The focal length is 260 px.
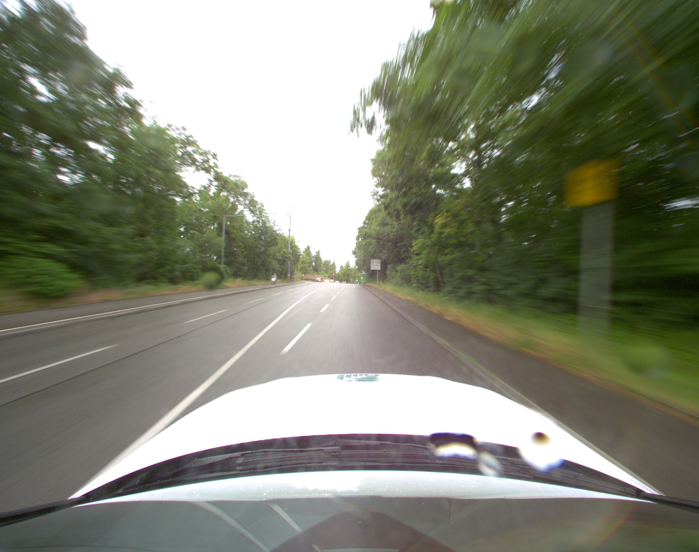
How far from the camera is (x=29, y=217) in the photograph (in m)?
11.0

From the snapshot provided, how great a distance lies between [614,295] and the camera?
203 inches

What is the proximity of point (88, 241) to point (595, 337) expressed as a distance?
67.1 ft

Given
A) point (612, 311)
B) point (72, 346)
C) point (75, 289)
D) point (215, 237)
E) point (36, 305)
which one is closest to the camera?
point (612, 311)

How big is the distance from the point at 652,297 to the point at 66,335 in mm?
13345

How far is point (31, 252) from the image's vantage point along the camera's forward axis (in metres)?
11.4

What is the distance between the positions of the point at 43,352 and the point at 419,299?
40.6ft

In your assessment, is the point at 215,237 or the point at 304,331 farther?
the point at 215,237

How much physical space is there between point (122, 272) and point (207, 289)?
628 centimetres

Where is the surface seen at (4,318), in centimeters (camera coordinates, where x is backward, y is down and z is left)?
(-815, 137, 1092)

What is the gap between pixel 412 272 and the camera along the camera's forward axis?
2064 centimetres

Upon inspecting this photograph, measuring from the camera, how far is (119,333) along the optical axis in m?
7.07

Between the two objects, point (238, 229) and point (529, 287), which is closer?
point (529, 287)

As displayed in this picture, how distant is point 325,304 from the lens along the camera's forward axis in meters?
13.9

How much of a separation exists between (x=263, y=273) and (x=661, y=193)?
4747cm

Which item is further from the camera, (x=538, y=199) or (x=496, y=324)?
(x=538, y=199)

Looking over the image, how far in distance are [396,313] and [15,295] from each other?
1437 cm

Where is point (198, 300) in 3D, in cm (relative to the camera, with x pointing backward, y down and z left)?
(-1603, 157, 953)

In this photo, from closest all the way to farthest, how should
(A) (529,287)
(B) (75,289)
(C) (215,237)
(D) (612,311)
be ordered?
1. (D) (612,311)
2. (A) (529,287)
3. (B) (75,289)
4. (C) (215,237)

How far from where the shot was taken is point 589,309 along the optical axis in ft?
19.1

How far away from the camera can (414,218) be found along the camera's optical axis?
12.3 meters

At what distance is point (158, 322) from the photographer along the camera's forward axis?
336 inches

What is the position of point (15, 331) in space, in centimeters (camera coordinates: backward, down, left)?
(-685, 148, 889)
